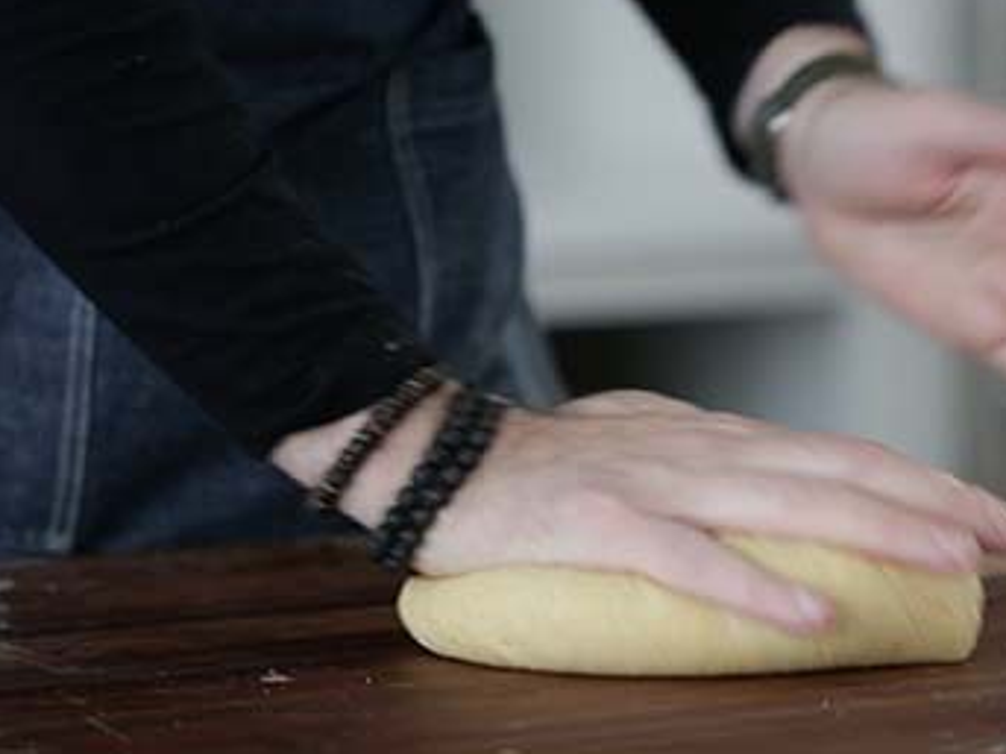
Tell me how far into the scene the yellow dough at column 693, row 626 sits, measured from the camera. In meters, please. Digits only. 1.393
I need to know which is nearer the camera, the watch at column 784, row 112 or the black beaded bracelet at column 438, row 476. black beaded bracelet
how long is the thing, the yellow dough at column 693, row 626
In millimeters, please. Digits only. 162
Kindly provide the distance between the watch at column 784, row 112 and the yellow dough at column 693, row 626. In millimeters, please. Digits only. 436
